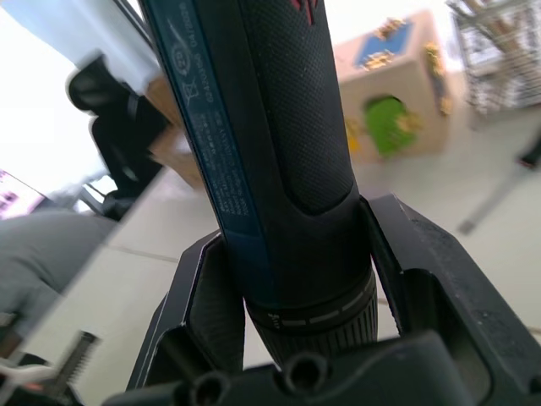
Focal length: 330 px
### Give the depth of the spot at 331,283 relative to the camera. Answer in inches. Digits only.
3.0

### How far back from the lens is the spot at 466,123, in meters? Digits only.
0.386

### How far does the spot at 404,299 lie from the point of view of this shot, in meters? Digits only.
0.061

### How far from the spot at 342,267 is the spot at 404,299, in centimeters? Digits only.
1.7

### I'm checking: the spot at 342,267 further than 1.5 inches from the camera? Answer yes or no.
Yes.

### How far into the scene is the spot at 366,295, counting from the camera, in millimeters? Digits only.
83

